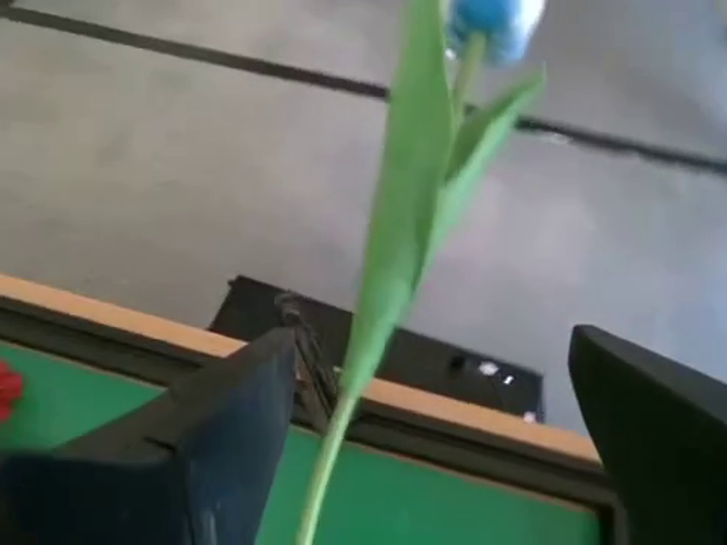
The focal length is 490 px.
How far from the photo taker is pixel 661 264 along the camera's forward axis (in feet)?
4.412

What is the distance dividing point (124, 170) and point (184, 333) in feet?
4.320

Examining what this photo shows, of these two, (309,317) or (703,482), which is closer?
(703,482)

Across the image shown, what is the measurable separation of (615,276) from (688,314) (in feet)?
0.679

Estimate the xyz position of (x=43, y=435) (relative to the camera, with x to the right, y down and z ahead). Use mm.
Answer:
(-167, 85, 261)

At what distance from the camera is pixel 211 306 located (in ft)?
3.985

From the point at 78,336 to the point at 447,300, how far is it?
105.7cm

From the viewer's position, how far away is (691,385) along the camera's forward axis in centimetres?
7.3

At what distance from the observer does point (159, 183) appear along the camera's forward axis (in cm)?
139.9

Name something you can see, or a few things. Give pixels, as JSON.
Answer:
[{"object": "tulip", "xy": [340, 409]}]

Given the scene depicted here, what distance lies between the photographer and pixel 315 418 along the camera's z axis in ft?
0.848

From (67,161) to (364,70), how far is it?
3.190 ft

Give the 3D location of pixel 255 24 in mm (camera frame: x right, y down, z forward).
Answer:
(-393, -903, 1784)

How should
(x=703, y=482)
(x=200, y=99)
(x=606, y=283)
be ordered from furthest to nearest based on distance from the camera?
(x=200, y=99), (x=606, y=283), (x=703, y=482)

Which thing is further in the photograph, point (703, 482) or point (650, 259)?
point (650, 259)

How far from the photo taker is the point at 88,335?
27.8 cm

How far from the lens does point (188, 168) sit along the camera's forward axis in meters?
1.432

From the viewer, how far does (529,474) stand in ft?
0.842
